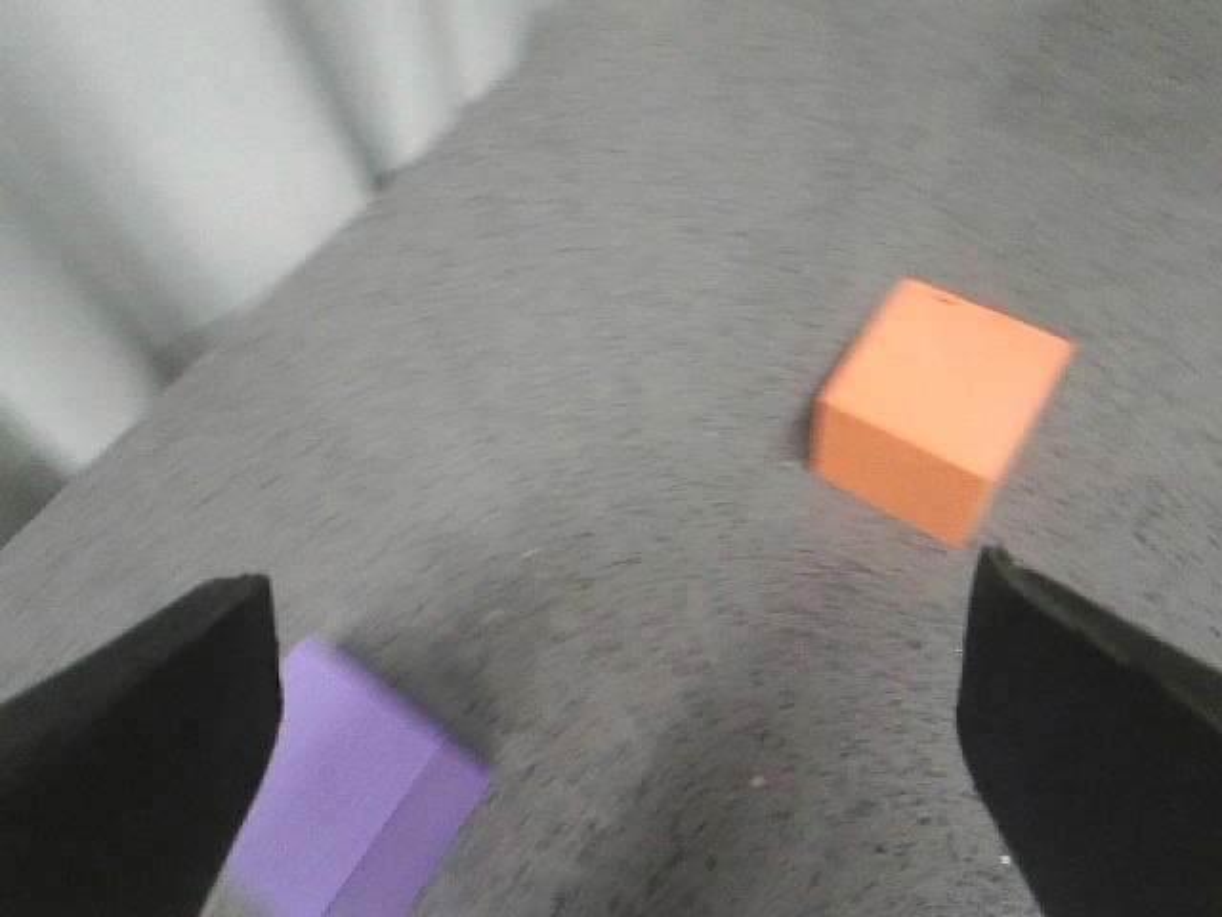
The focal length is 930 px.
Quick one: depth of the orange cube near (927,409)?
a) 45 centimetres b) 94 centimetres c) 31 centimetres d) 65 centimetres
c)
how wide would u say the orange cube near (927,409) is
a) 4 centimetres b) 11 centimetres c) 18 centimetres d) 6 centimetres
d)
